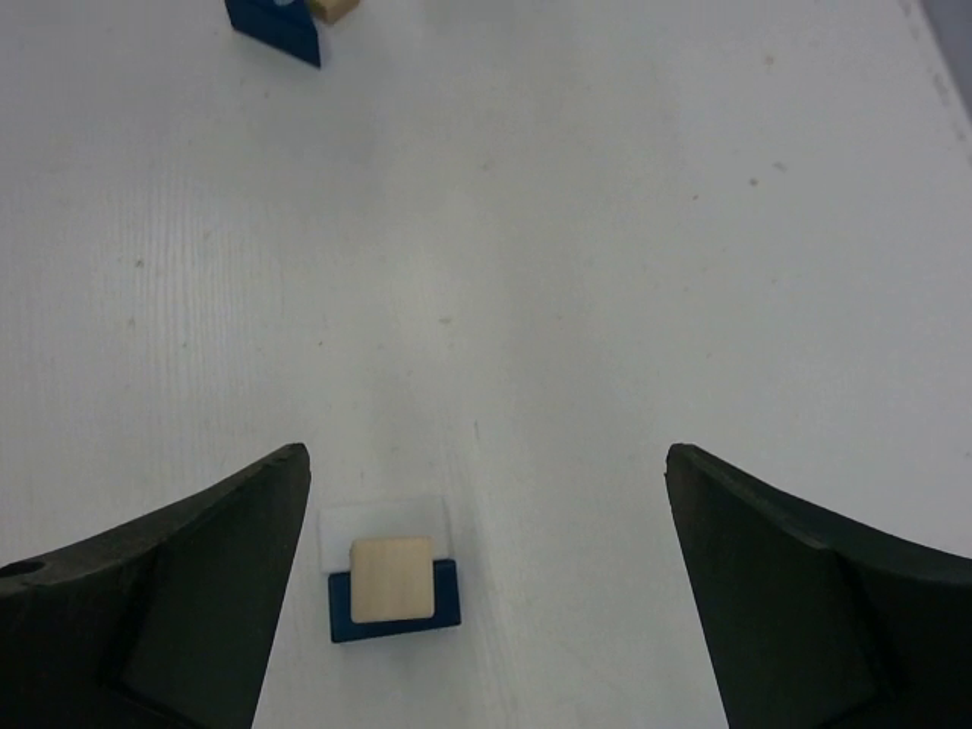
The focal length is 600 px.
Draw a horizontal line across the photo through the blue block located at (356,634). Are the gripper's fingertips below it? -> no
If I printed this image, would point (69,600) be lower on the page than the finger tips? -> yes
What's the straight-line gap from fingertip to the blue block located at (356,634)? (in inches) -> 6.4
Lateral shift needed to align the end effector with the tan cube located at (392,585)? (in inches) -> left by 1.4
